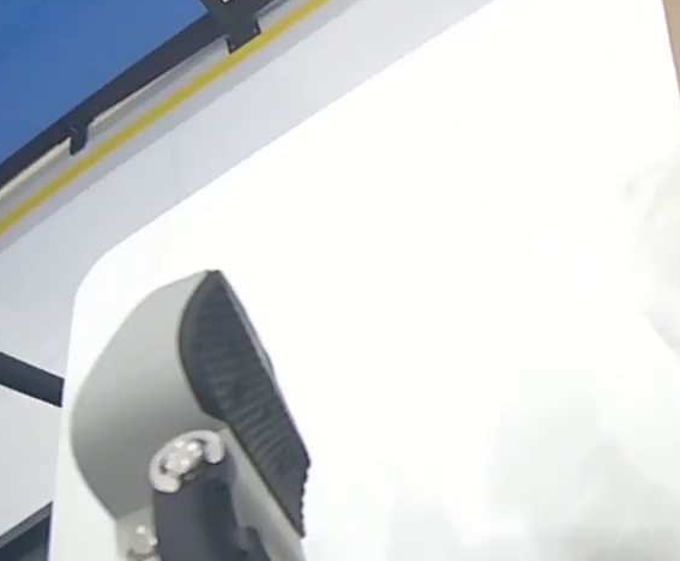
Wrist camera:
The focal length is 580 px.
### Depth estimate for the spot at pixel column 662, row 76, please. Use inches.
9.4

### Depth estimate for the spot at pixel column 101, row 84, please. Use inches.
92.5

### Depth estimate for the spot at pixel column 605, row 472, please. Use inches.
6.8

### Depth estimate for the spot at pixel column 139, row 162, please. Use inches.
82.4

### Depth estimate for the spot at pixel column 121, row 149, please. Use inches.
87.7

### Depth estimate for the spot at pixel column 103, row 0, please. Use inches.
84.8

